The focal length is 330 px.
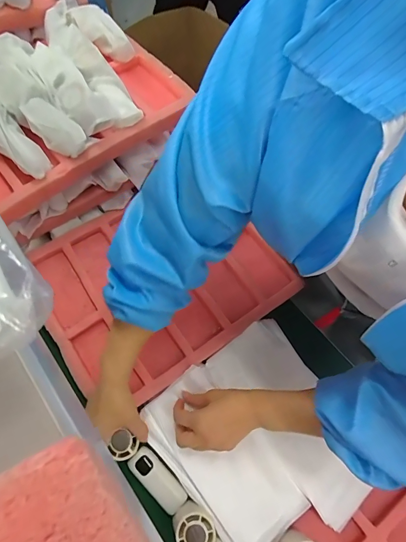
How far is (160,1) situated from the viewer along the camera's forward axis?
1.32 meters

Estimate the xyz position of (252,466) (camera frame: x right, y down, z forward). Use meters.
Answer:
(0.068, 0.289, 0.494)

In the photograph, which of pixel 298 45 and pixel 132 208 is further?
pixel 132 208

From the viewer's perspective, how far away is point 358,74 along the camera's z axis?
192 mm

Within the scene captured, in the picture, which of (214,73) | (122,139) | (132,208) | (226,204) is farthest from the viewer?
(122,139)

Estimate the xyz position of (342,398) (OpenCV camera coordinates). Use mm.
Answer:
(142, 135, 366)

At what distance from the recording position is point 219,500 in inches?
18.43

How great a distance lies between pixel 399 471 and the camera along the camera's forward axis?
1.104 feet

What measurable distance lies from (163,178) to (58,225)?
31.7cm

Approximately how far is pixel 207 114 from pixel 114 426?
429 millimetres

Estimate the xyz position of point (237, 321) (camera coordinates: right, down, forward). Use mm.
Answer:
(54, 90, 593)

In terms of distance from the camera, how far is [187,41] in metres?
1.50

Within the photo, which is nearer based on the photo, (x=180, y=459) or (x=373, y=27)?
(x=373, y=27)

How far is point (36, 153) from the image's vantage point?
18.73 inches

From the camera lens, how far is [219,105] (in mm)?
267

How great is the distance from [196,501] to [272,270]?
0.40m

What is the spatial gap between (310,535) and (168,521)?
204mm

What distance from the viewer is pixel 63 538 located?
0.08m

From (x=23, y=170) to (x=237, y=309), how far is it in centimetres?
41.2

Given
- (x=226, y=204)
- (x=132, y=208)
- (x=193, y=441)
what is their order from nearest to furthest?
(x=226, y=204) < (x=132, y=208) < (x=193, y=441)

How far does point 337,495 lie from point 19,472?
1.744 ft

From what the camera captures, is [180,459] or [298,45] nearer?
[298,45]

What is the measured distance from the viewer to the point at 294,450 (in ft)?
1.67
